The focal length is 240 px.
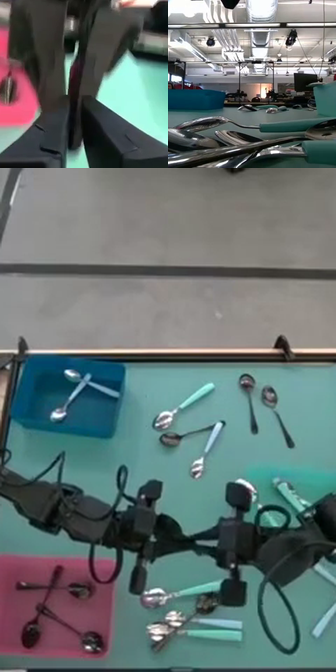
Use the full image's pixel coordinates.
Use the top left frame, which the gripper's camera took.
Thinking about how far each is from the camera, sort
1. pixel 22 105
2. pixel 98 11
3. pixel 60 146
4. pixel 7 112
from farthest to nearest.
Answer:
pixel 22 105 > pixel 7 112 > pixel 98 11 > pixel 60 146

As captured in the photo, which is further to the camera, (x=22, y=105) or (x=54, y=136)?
(x=22, y=105)

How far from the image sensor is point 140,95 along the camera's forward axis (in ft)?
1.550

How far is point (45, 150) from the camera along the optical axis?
0.200ft

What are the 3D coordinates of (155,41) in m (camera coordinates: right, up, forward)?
(0.047, 0.029, 0.164)

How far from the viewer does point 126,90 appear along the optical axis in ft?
1.562

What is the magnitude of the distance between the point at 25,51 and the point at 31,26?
23mm

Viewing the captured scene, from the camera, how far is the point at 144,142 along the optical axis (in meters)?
0.068

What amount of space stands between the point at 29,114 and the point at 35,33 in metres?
0.276

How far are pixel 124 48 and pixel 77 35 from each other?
1.25 inches

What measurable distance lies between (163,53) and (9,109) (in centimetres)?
25.4

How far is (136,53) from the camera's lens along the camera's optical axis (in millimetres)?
185

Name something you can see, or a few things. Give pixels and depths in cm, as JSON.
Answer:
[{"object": "black-handled spoon", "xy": [75, 80], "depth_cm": 12.4}]

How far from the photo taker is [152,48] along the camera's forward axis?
0.553 ft

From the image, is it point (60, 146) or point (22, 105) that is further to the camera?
point (22, 105)

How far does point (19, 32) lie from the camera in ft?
0.427

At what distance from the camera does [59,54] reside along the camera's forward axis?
0.400 feet

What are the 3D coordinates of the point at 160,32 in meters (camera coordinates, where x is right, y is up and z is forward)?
(0.051, 0.035, 0.165)
